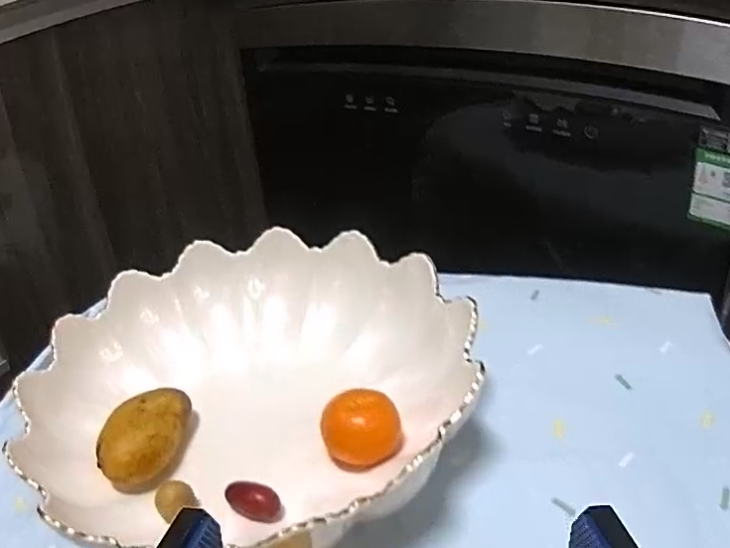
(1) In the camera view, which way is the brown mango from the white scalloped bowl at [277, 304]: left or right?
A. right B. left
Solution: B. left
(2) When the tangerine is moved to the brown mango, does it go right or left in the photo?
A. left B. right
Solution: A. left
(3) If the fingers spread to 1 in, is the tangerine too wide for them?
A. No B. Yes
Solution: B. Yes
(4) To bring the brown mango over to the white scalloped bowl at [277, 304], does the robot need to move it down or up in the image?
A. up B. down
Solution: A. up
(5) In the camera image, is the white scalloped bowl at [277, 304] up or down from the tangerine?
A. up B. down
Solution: A. up
